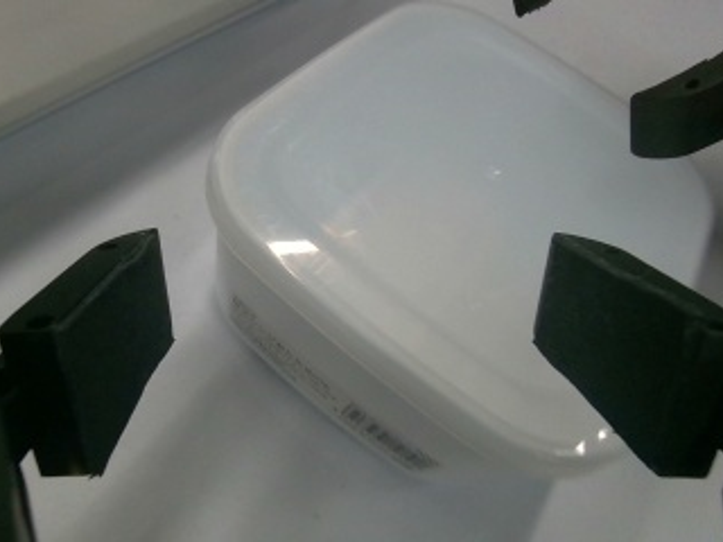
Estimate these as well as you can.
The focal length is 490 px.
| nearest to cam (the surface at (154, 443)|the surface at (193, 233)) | surface at (154, 443) |
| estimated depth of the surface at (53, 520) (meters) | 0.112 |
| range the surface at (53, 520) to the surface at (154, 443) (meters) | 0.028 |
